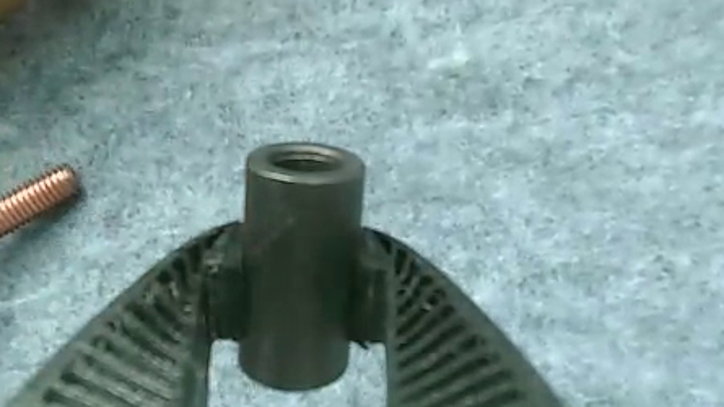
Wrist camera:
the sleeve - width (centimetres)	1.8
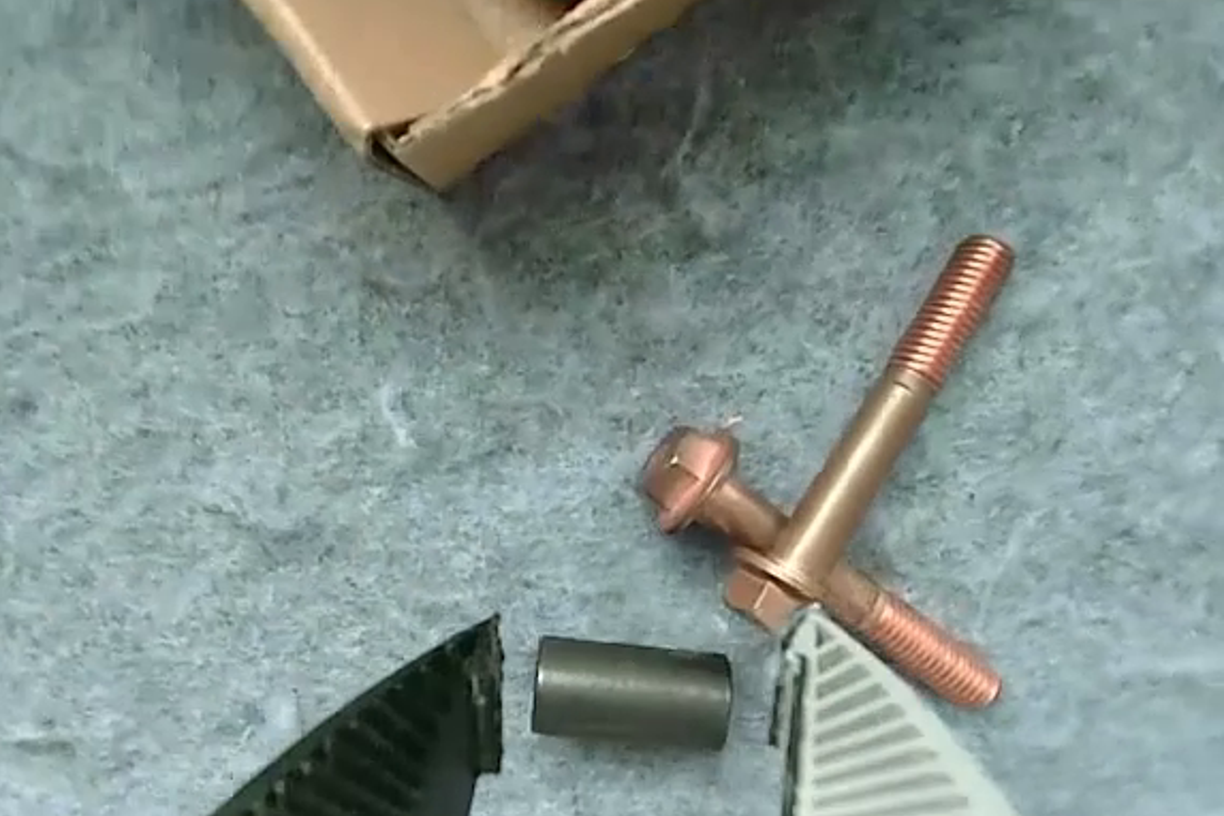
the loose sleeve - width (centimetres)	1.7
